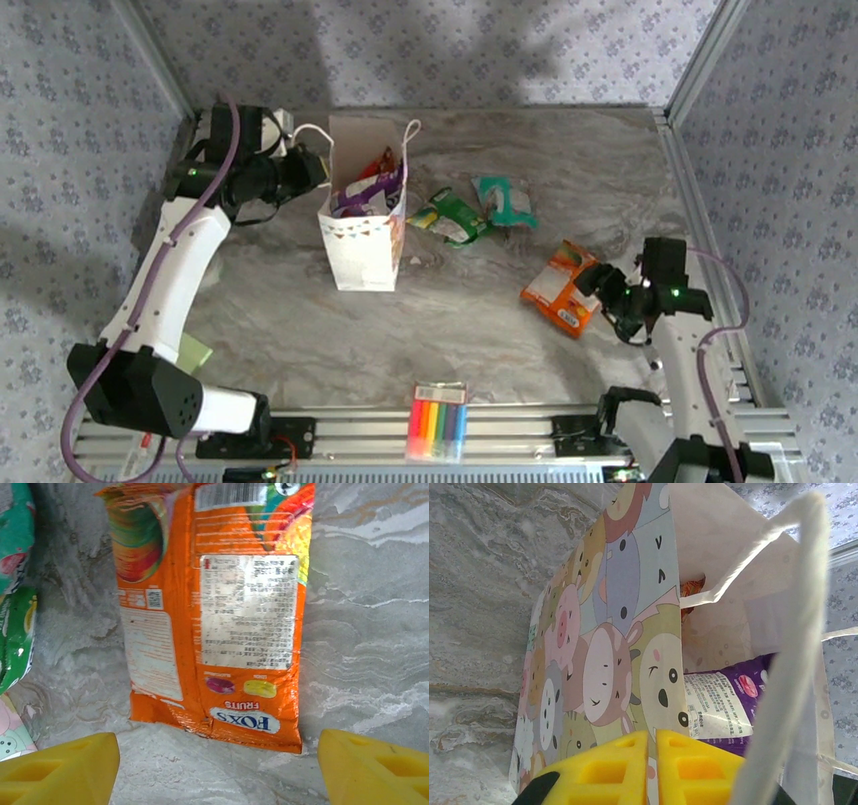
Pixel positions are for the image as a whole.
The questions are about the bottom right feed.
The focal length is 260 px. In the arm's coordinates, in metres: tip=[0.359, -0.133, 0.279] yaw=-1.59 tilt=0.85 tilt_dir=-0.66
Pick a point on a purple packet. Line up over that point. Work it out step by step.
Purple packet: at (731, 699)
Where the gripper would land: (588, 727)
Error right in the image ≈ 0.081 m
Error up in the image ≈ 0.016 m
Image right, in the arm's axes = (cos(yaw), sin(yaw)) = (cos(-1.59), sin(-1.59)) = (-0.019, -1.000)
Image up, in the arm's axes = (-sin(yaw), cos(yaw)) = (1.000, -0.019)
Move = error right * image right + error up * image up = 0.081 * (-0.019, -1.000) + 0.016 * (1.000, -0.019) = (0.014, -0.081) m
New position = tip + move = (0.359, -0.133) + (0.014, -0.081) = (0.373, -0.214) m
Length of the move = sqrt(0.014^2 + (-0.081)^2) = 0.082 m
Lined up before the move (within 0.02 m)? 0.082 >= 0.02, so no
